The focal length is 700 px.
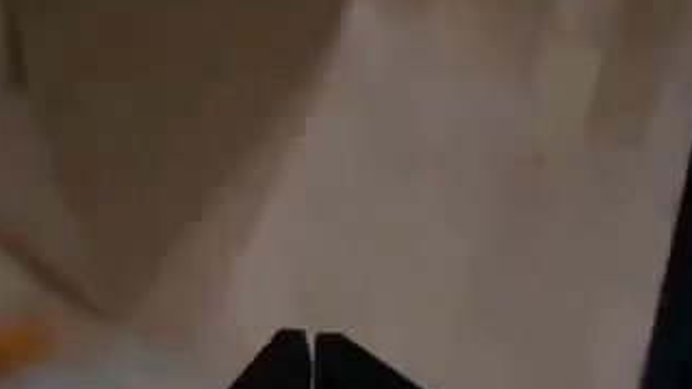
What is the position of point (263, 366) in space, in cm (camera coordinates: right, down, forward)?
(-1.1, 2.2, 8.8)

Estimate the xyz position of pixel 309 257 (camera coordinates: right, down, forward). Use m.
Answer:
(-0.022, 0.037, 0.412)

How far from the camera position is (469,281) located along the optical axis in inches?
17.14

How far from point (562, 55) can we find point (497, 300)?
18.8cm

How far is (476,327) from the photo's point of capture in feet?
1.40

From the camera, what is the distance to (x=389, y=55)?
0.48 meters

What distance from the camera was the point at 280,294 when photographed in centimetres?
39.9

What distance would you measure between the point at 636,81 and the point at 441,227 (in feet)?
0.63

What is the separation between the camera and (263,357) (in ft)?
0.30

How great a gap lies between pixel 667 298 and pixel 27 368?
0.39 metres

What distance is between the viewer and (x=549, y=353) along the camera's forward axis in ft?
1.42

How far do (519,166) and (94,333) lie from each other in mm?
285

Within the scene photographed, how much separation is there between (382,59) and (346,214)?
11.3 centimetres

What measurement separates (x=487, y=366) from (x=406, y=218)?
0.10 metres

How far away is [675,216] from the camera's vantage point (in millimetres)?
494

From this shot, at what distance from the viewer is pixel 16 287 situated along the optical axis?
1.169 feet

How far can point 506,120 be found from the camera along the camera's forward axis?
0.48m

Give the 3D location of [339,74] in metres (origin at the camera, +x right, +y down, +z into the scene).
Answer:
(-0.006, -0.076, 0.462)
